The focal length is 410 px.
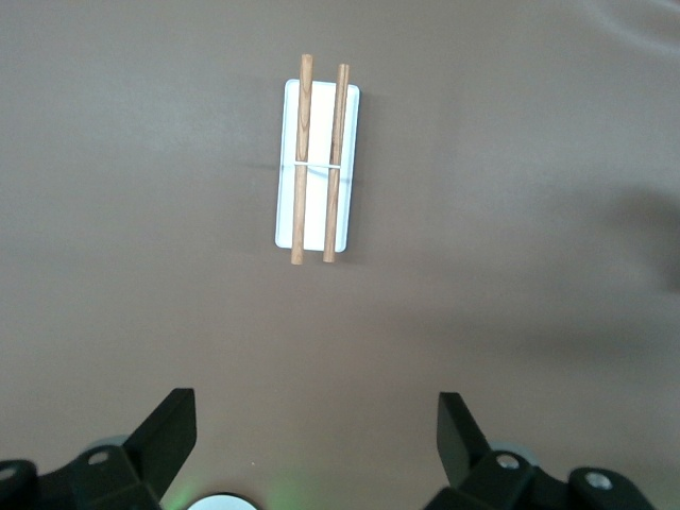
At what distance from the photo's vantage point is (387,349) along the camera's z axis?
0.660 m

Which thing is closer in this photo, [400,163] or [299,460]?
[400,163]

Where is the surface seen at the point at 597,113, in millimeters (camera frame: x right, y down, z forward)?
(381, -219, 611)

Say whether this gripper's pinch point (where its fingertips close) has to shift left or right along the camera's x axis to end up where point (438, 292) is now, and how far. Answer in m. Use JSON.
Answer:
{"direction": "right", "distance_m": 0.160}

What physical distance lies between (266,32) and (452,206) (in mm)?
366

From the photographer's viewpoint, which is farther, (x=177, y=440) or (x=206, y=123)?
(x=206, y=123)

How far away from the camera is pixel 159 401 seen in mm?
659

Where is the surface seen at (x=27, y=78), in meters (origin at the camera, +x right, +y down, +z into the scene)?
(-0.439, -0.252, 0.567)

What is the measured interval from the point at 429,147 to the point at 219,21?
0.344 metres

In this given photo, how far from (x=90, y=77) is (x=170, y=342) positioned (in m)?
0.401

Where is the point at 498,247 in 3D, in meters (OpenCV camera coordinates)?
(0.242, -0.019, 0.639)

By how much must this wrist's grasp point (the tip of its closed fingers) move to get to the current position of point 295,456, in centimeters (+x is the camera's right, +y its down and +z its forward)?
(-6.9, 26.7, 52.2)

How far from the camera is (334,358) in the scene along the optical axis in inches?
25.96

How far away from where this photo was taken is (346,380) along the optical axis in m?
0.667

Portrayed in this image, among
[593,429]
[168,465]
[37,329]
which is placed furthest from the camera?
[593,429]

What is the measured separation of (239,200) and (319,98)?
18.7cm

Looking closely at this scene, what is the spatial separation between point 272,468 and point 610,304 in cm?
61.8

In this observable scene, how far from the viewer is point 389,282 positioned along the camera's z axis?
2.106 ft

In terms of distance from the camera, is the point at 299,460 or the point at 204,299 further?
the point at 299,460

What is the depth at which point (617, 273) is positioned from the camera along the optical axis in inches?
25.75

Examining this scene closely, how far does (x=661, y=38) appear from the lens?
596 mm

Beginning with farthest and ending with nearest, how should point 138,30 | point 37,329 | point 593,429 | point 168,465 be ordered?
point 593,429
point 37,329
point 138,30
point 168,465

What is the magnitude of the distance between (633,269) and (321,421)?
0.561 meters

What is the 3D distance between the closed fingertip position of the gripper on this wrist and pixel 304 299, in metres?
0.479

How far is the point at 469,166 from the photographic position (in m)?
0.617

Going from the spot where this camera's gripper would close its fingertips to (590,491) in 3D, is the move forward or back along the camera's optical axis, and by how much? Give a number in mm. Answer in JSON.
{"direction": "back", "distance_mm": 71}

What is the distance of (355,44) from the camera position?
1.902 ft
